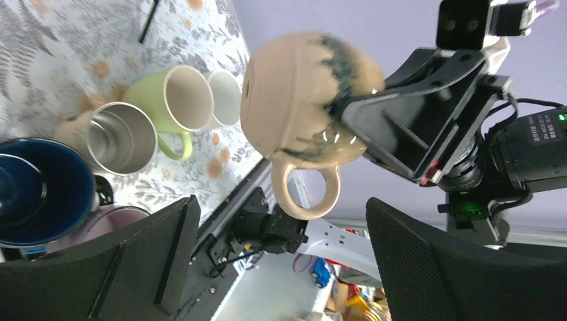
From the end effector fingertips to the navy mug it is 28.1 cm.
